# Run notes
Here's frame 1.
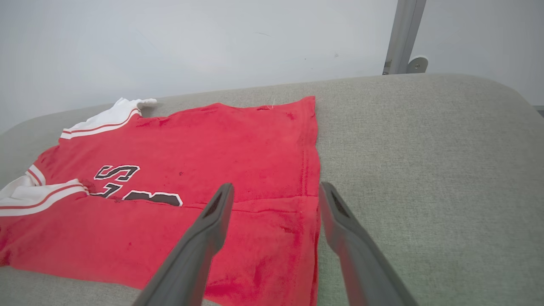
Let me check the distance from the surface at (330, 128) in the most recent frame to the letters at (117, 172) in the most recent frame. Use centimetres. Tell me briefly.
Approximately 30.0 centimetres.

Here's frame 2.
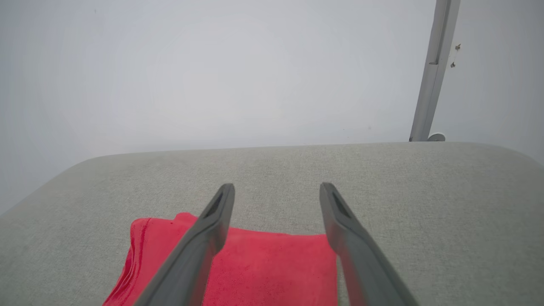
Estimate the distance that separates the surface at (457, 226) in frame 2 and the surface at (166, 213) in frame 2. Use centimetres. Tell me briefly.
~39.0 centimetres

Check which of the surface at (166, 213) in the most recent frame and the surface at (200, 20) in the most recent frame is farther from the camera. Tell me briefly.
The surface at (200, 20) in the most recent frame is the farther one.

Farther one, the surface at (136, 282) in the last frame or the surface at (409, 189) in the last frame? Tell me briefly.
The surface at (409, 189) in the last frame is farther.

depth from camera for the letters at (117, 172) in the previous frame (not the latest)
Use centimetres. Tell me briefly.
Somewhere near 28.6 centimetres.

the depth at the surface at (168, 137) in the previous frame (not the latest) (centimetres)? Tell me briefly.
Approximately 32.1 centimetres.

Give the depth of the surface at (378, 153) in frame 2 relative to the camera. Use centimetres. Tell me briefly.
It's 37.6 centimetres away.

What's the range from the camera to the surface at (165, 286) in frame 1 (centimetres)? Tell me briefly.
Somewhere near 5.9 centimetres.

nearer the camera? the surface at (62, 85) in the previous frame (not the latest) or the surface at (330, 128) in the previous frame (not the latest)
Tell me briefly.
The surface at (330, 128) in the previous frame (not the latest) is the nearer one.

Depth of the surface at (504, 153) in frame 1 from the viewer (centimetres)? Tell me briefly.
Roughly 22.2 centimetres from the viewpoint.

